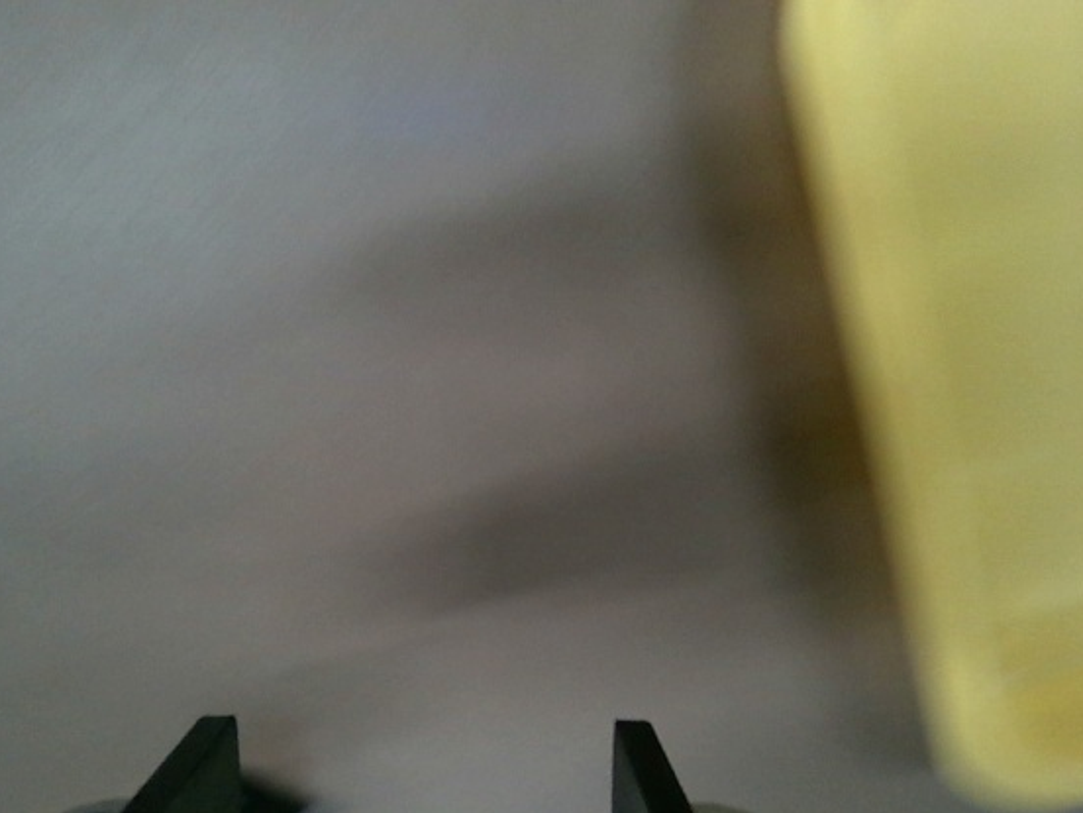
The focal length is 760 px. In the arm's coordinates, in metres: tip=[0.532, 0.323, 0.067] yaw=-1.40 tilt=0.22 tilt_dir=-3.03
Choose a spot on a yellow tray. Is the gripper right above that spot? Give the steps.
Yellow tray: pixel (952, 116)
Where the gripper would land: (448, 586)
Gap right in the image ≈ 0.128 m
Gap up in the image ≈ 0.131 m
Image right, in the arm's axes = (cos(yaw), sin(yaw)) = (cos(-1.40), sin(-1.40)) = (0.170, -0.985)
Image up, in the arm's axes = (-sin(yaw), cos(yaw)) = (0.985, 0.170)
Move = gap right * image right + gap up * image up = 0.128 * (0.170, -0.985) + 0.131 * (0.985, 0.170) = (0.151, -0.104) m
New position = tip + move = (0.532, 0.323) + (0.151, -0.104) = (0.683, 0.219) m
Distance to move = sqrt(0.151^2 + (-0.104)^2) = 0.183 m
Lined up (within 0.02 m)? 0.183 >= 0.02, so no
